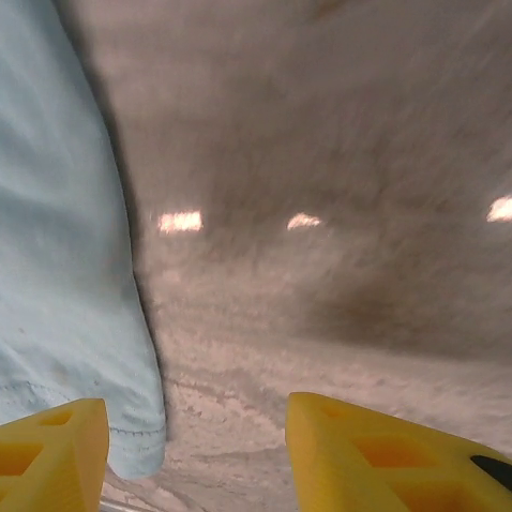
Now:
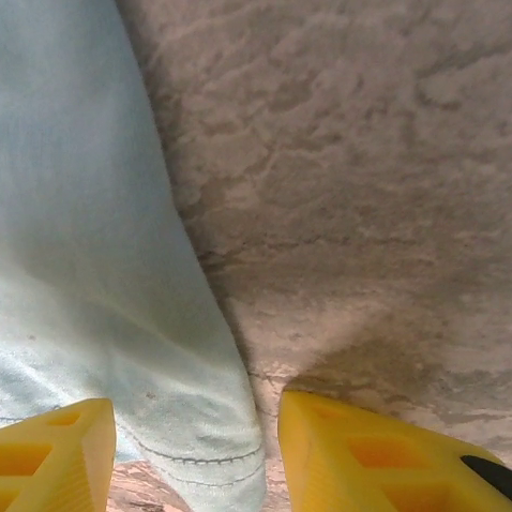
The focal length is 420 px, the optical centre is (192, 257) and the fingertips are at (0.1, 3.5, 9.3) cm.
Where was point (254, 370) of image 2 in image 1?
[168, 376]
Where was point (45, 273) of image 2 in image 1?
[47, 293]
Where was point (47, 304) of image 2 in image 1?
[41, 312]
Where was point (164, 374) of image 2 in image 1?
[107, 369]
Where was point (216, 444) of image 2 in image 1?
[134, 421]
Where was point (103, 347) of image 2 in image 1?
[71, 345]
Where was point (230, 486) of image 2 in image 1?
[138, 452]
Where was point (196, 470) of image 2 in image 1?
[117, 437]
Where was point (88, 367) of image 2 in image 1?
[57, 357]
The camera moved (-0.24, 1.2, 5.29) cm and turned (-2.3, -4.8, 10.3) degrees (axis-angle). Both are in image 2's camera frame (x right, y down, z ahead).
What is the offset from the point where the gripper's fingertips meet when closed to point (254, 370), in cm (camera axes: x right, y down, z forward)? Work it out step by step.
In image 1: (168, 376)
Lens distortion: small
Without the rotation = (168, 376) rotated by (2.3, 4.8, -10.3) degrees = (223, 357)
Parallax in x = 223 - 254 = -31 px
Pixels from centre = 223 - 192 = 31 px
Depth = (focal length * move right - pixels from centre * move ahead) / parallax = (420 * (-0.24) - 31 * 5.29) / (-31) = (-100.8 - 163.99) / (-31) = -264.79 / (-31) = 8.5 cm
Right of the camera = (x - centre x) * depth / focal length = (254 - 192) * 8.5 / 420 = 1.3 cm
Down from the camera = (y - centre y) * depth / focal length = (370 - 257) * 8.5 / 420 = 2.3 cm
From the fingertips = (right, down, depth) - fingertips = (1.3, 2.3, 8.5) - (0.1, 3.5, 9.3) = (1.2, -1.2, -0.8) cm
Between the fingers? maybe
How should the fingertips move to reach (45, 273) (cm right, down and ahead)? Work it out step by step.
In image 1: (47, 293)
Lens distortion: small
Without the rotation = (47, 293) rotated by (2.3, 4.8, -10.3) degrees = (93, 297)
Parallax in x = 93 - 45 = 48 px
Pixels from centre = 93 - 192 = -99 px
Depth = (focal length * move right - pixels from centre * move ahead) / parallax = (420 * (-0.24) - (-99) * 5.29) / 48 = (-100.8 - (-523.71)) / 48 = 422.91 / 48 = 8.8 cm
Right of the camera = (x - centre x) * depth / focal length = (45 - 192) * 8.8 / 420 = -3.1 cm
Down from the camera = (y - centre y) * depth / focal length = (273 - 257) * 8.8 / 420 = 0.3 cm
From the fingertips = (right, down, depth) - fingertips = (-3.1, 0.3, 8.8) - (0.1, 3.5, 9.3) = (-3.2, -3.2, -0.5) cm
Between the fingers? no
